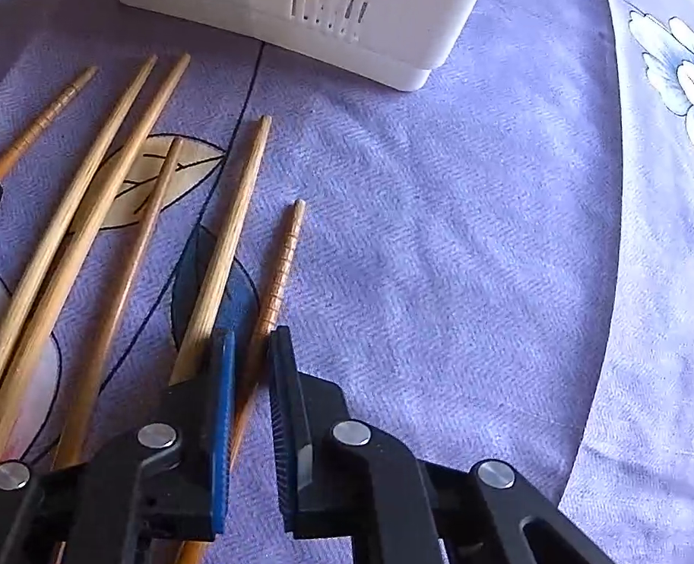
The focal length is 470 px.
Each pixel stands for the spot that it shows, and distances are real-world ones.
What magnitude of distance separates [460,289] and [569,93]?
0.113 metres

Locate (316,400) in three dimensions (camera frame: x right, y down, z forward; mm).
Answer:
(-6, 25, 96)

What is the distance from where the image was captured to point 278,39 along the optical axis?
151 millimetres

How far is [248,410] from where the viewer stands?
0.124 metres

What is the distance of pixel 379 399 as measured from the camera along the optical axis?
0.133 meters

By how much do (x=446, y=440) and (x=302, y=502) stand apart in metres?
0.074

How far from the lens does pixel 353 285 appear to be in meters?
0.140

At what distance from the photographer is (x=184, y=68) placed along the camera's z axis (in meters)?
0.145

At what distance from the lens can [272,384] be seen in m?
0.106

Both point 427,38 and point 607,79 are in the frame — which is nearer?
point 427,38

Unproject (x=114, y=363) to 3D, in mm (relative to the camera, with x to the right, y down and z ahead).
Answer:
(-65, 25, 120)

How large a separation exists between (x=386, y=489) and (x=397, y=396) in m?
0.065

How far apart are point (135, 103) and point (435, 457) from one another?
0.151m

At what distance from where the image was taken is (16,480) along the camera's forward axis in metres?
0.058

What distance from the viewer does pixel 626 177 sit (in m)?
0.177

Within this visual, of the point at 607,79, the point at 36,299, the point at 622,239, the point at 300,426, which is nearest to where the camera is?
the point at 300,426

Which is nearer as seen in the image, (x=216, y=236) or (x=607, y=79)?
(x=216, y=236)

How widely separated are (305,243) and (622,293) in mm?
125

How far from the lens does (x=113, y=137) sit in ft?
0.439

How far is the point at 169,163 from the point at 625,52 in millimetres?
243

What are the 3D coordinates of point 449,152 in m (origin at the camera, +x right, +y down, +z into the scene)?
(0.038, -0.044, 0.159)

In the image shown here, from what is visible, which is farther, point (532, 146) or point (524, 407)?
point (532, 146)

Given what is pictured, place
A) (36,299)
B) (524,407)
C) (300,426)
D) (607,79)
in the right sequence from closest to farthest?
(300,426)
(36,299)
(524,407)
(607,79)
